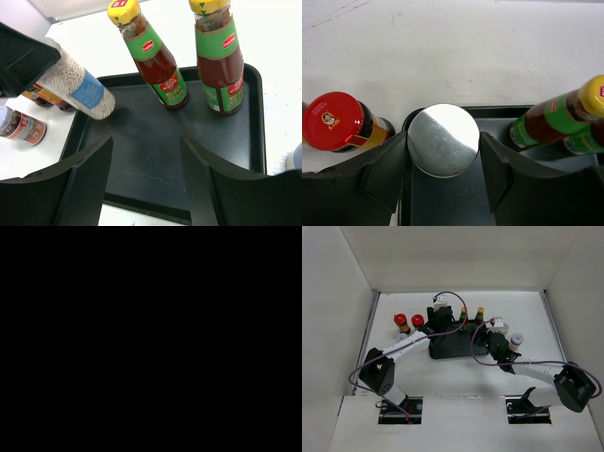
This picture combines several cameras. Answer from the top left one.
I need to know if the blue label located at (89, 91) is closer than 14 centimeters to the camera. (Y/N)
N
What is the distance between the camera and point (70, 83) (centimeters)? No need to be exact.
It's 26 centimeters away.
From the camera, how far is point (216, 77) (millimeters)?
206 millimeters, roughly.
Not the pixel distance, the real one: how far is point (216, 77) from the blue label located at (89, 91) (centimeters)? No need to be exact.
The distance is about 19 centimeters.
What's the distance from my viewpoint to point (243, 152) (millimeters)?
I'd say 255 millimeters.
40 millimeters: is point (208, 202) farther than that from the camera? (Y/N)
Y
